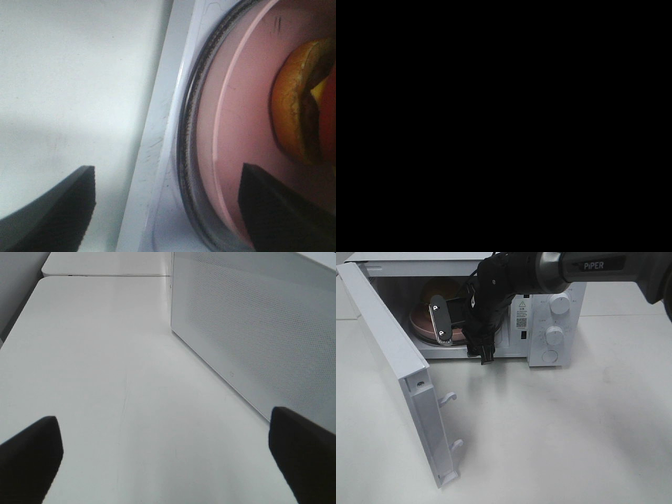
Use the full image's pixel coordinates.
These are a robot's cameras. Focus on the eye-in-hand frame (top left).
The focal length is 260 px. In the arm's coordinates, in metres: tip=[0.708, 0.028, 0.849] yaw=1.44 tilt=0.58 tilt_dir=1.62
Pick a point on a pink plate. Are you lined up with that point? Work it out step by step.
Pink plate: pixel (247, 131)
Going straight down, the gripper lands at: (96, 129)
Offset right in the picture ≈ 0.102 m
Offset up in the picture ≈ -0.003 m
Picture right, in the arm's axes = (cos(yaw), sin(yaw)) = (cos(1.44), sin(1.44)) = (0.130, 0.991)
Picture up, in the arm's axes = (-sin(yaw), cos(yaw)) = (-0.991, 0.130)
Move = offset right × picture right + offset up × picture up = 0.102 × (0.130, 0.991) + (-0.003) × (-0.991, 0.130) = (0.016, 0.101) m
New position = tip + move = (0.708, 0.028) + (0.016, 0.101) = (0.724, 0.129) m
Distance to move = √(0.016² + 0.101²) = 0.102 m
Lined up (within 0.02 m)? 0.102 ≥ 0.02, so no
